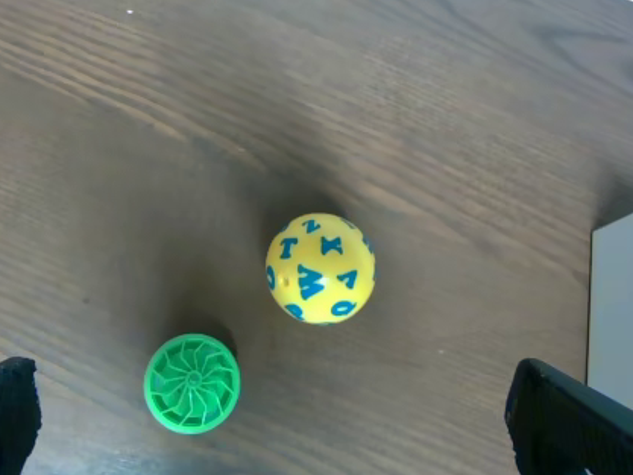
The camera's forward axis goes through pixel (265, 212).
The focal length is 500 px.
1. Give the position of the yellow ball in the camera frame (x right, y down, z forward), in inches.
(1.1, 1.1, 10.4)
2. In the camera's frame, with x right, y down, z forward, what is the (x, y, z) position of the green ribbed disc in inches?
(-1.6, 3.3, 10.5)
